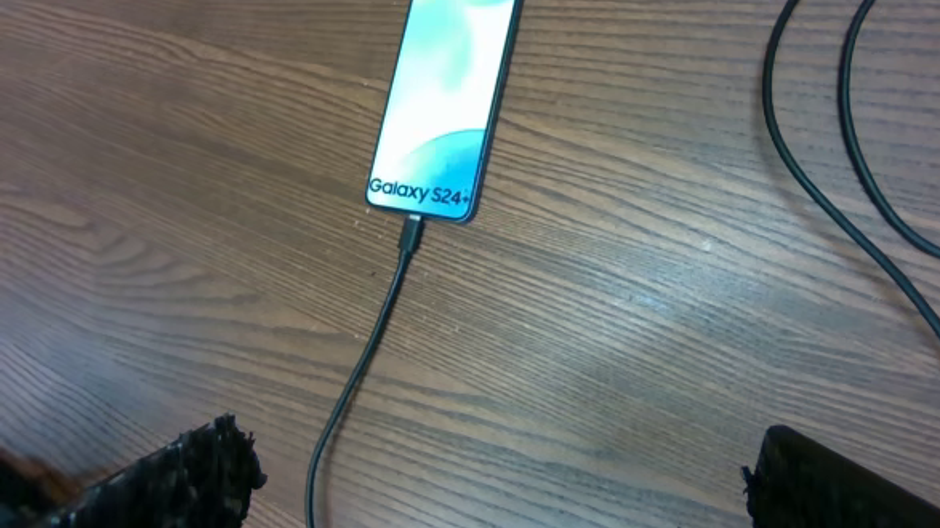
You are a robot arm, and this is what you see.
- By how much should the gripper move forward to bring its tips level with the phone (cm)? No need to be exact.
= 25
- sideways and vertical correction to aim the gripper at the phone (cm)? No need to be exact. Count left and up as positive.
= [4, 2]
